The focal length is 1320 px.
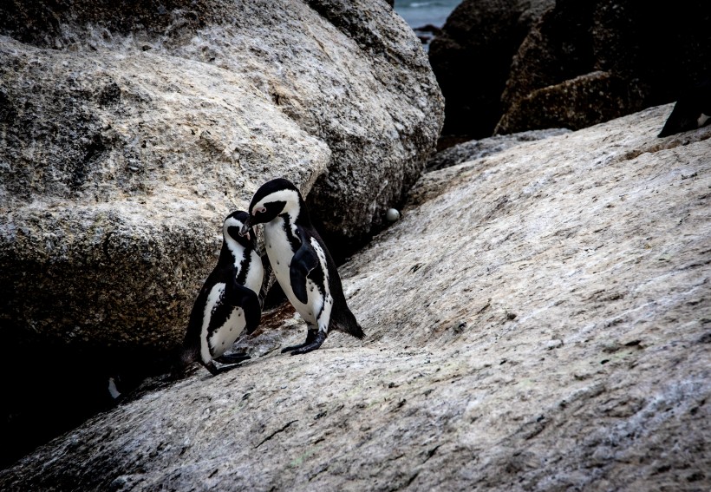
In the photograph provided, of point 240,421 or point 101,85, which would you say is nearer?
point 240,421

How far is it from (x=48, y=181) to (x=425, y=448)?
4.49m

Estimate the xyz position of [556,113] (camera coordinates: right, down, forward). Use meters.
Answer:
(2.63, -1.74, 17.27)

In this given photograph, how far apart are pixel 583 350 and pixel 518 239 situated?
3.49 meters

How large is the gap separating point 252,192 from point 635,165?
2.71 metres

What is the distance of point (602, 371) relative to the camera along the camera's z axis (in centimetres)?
457

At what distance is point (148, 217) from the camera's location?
8234 mm

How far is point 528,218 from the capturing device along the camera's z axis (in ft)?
29.4

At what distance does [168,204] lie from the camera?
8.60 m

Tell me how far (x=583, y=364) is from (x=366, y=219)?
7.83 metres

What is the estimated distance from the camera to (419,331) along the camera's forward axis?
7.38 meters

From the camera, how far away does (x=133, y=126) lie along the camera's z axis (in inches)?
355

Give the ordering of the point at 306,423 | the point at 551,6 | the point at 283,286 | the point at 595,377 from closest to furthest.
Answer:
the point at 595,377, the point at 306,423, the point at 283,286, the point at 551,6

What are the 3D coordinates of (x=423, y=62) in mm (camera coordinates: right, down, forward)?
(727, -1965, 14109)

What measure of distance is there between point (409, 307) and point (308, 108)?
3.46 metres

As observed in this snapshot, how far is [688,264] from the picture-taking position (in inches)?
219

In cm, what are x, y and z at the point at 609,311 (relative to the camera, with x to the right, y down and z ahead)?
(104, 27, 542)

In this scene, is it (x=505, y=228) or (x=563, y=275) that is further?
(x=505, y=228)

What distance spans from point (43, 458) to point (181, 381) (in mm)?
1389

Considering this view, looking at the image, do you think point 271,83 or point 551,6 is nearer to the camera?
point 271,83

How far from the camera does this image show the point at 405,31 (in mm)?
14219

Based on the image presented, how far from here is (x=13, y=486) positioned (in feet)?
23.2

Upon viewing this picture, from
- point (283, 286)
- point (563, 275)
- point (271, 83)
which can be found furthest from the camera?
point (271, 83)
